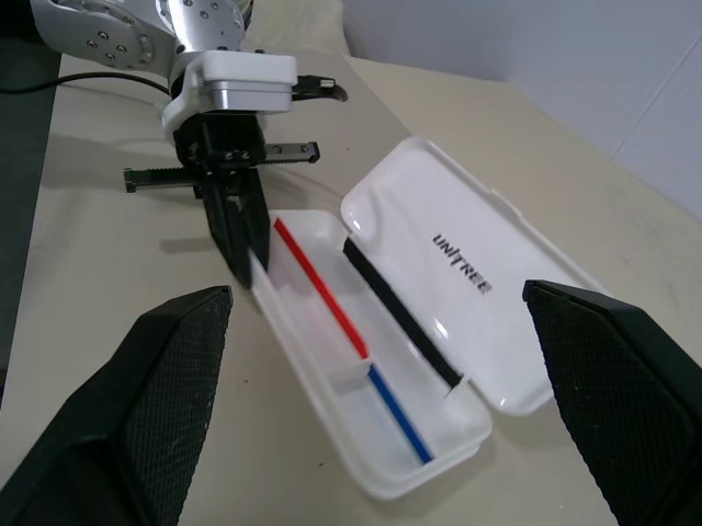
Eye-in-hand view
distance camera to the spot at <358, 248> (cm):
32.8
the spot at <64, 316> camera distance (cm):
24.3
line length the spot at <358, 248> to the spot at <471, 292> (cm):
9.1
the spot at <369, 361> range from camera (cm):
26.5
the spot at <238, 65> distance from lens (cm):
20.8
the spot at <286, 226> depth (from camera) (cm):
33.3
